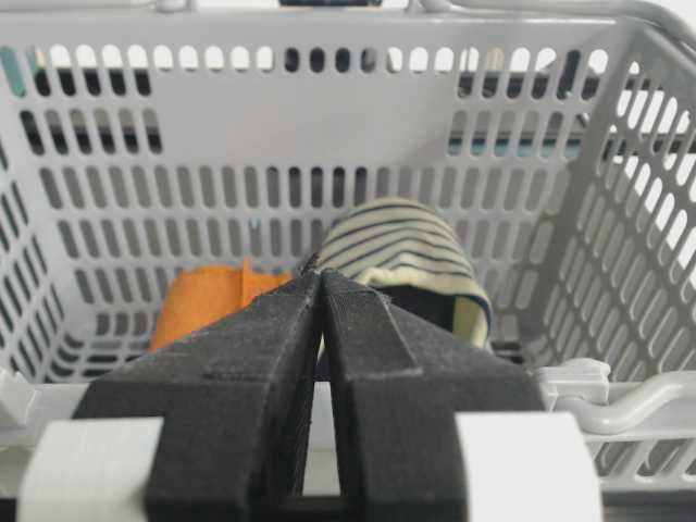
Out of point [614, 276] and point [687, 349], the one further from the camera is point [614, 276].
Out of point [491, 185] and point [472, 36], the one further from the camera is point [491, 185].
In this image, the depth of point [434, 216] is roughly 0.495 m.
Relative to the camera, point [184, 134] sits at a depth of 0.487 m.
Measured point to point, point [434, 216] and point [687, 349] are 0.190 m apart.
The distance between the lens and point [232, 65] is 0.455 m.
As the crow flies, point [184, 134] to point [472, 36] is 0.207 m.
